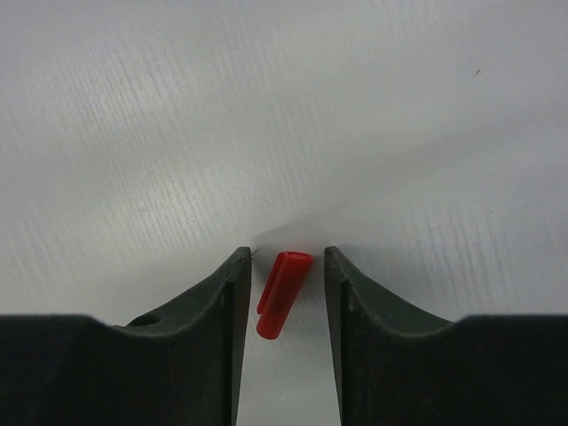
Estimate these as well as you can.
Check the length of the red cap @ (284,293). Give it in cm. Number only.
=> 4.2
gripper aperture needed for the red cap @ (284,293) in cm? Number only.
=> 1.4
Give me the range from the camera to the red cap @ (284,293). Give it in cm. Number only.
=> 14.8
